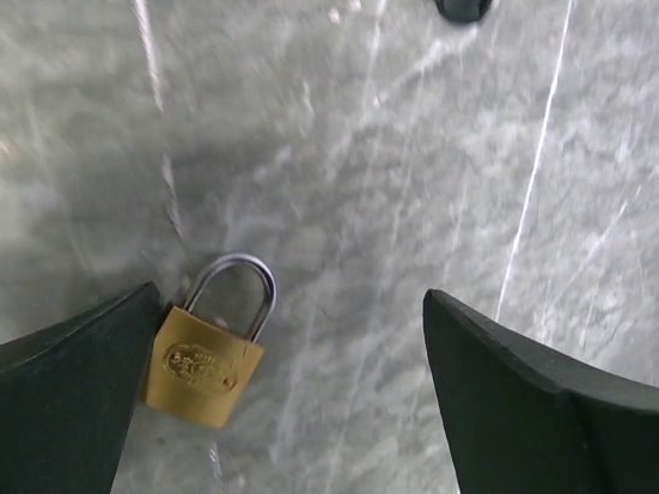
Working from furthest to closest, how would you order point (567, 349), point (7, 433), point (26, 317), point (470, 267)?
point (567, 349) → point (470, 267) → point (26, 317) → point (7, 433)

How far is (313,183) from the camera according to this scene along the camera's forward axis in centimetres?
17.6

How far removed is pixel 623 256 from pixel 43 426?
0.993ft

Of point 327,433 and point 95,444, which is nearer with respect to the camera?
point 95,444

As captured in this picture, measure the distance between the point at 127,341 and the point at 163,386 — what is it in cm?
2.8

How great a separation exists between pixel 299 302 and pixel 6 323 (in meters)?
0.095

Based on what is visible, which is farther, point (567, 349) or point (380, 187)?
point (567, 349)

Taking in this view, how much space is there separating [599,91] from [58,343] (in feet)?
0.909

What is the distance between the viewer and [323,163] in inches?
6.97

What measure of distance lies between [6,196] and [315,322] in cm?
11.1

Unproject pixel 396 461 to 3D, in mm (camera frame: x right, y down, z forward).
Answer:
(30, 96, 213)

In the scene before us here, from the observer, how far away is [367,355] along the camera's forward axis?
7.79 inches

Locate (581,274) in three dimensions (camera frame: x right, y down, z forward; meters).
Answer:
(0.139, 0.015, 0.265)

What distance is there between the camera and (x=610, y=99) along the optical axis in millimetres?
260

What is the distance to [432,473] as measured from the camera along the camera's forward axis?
22.5cm

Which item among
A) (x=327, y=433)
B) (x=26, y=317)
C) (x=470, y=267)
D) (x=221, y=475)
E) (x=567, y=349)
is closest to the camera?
(x=26, y=317)

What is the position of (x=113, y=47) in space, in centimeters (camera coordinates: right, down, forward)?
(-6.6, -6.0, 13.7)

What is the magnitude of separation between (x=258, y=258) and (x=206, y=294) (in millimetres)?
23

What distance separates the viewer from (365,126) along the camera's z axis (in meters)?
0.184

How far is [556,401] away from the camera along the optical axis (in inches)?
2.81

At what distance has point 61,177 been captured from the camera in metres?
0.134

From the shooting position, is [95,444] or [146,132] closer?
[95,444]

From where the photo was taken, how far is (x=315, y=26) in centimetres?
16.9
